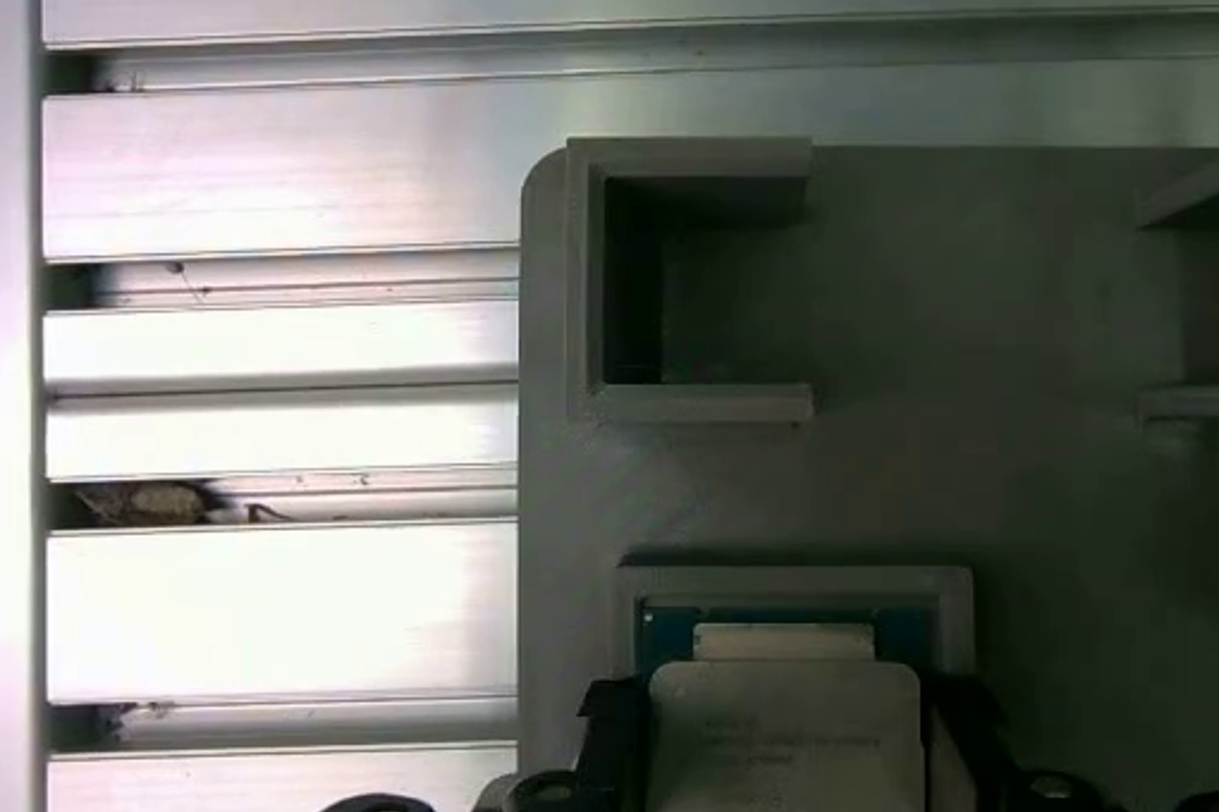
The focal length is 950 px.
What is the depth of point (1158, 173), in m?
0.165
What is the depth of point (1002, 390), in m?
0.163
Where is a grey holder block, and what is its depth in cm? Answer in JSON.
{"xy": [658, 208], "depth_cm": 14.8}
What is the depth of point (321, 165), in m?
0.171
